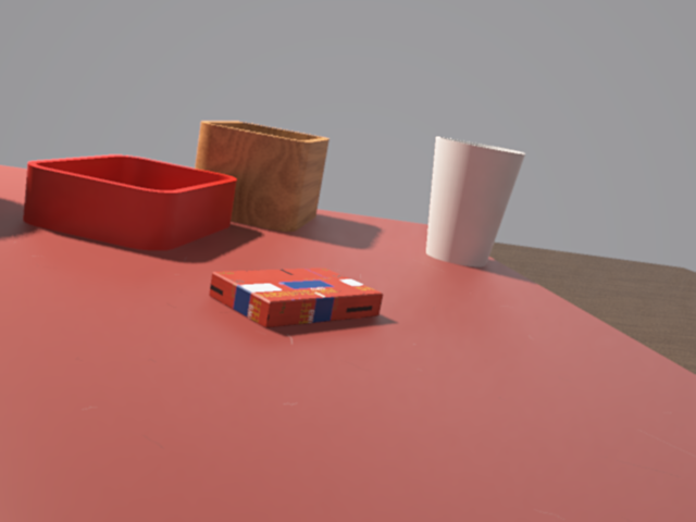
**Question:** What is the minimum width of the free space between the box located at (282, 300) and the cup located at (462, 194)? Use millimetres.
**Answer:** Roughly 201 millimeters

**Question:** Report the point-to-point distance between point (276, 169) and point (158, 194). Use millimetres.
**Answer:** Roughly 168 millimeters

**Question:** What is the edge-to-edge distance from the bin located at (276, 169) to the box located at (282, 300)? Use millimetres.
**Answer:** Roughly 183 millimeters

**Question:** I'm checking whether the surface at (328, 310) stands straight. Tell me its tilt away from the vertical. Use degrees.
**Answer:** Roughly 0°

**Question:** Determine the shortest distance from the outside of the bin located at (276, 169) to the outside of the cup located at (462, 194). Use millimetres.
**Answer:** Roughly 111 millimeters

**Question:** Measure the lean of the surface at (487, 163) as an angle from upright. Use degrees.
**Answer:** Roughly 7°

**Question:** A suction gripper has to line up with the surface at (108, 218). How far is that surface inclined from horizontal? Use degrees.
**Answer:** Roughly 90°

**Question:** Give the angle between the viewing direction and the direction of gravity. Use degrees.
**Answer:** Roughly 78°

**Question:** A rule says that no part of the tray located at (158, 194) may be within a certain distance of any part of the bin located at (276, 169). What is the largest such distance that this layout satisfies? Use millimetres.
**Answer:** Roughly 6 millimeters

